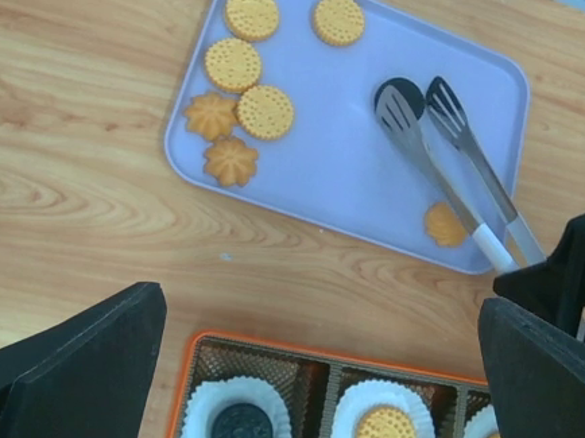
Q: Lateral alignment with the golden cookie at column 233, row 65: which direction should the gripper move? Format: JSON
A: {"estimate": "left"}
Q: Horizontal direction for moving the lilac tray at column 337, row 179 to the golden cookie? (left/right)
Format: JSON
A: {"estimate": "left"}
Q: Would advancing the gripper 700 mm along its pointing direction carry the fingertips beyond the point level with the golden cookie? Format: JSON
A: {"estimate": true}
Q: Determine whether the lilac tray at column 337, row 179 is down or up from the golden cookie in the image. Format: JSON
A: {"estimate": "down"}
